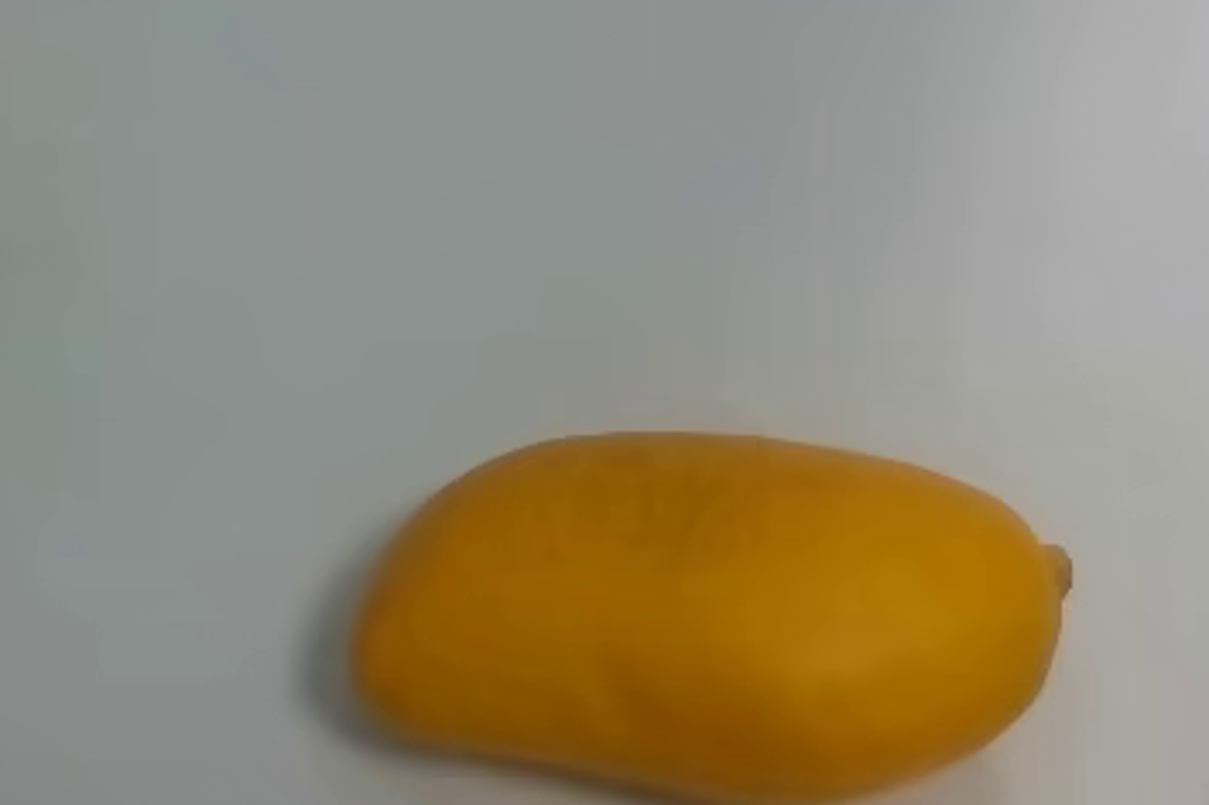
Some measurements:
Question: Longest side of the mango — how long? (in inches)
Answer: 4.5 inches

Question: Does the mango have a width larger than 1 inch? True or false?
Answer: true

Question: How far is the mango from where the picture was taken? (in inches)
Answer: 13.3 inches

